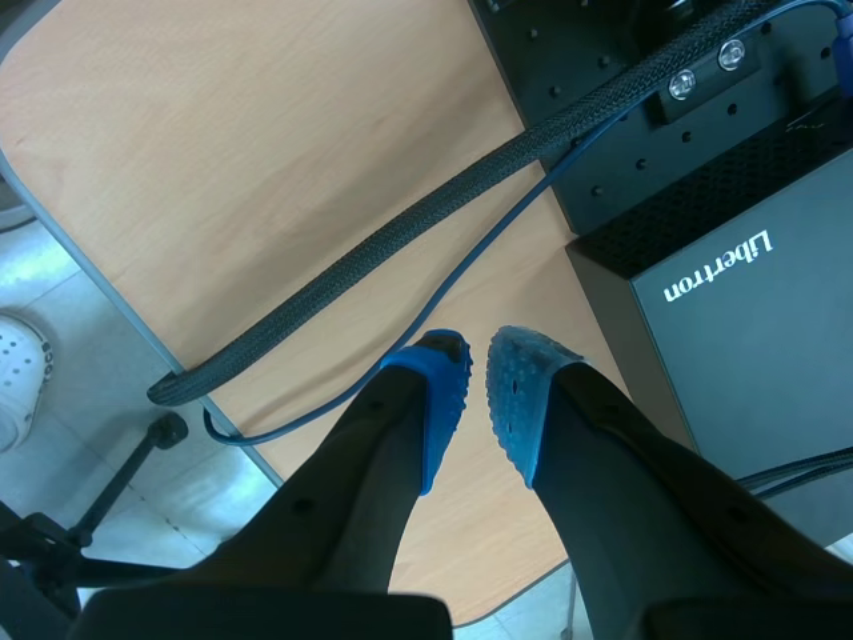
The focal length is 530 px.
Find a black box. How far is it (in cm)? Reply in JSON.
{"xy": [717, 286], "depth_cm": 26.6}
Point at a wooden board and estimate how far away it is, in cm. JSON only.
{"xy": [215, 146], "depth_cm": 27.0}
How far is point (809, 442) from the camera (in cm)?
31.4
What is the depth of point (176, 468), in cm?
107.4
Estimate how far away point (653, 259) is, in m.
0.263
